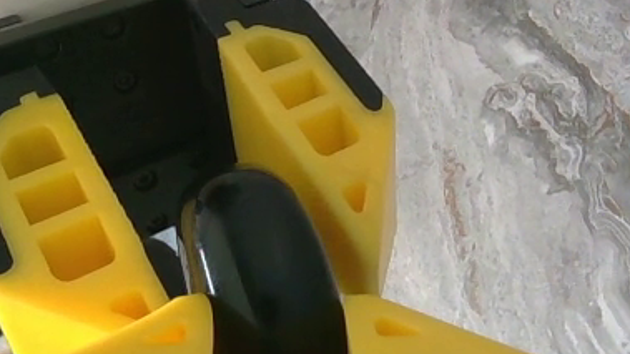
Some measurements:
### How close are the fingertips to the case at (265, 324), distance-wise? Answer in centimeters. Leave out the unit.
1.0

